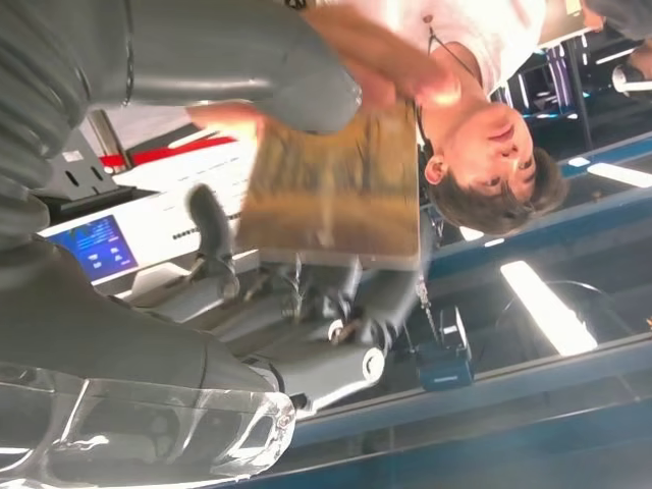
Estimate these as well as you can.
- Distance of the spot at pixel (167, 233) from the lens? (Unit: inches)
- around 224.9 in
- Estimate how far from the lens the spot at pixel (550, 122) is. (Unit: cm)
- around 531.7 cm
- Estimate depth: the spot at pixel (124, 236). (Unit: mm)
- around 5889 mm
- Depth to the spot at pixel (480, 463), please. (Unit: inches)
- around 84.1 in
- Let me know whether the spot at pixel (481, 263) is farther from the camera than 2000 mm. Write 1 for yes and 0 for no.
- 1
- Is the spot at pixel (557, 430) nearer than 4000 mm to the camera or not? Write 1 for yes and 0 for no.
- 1
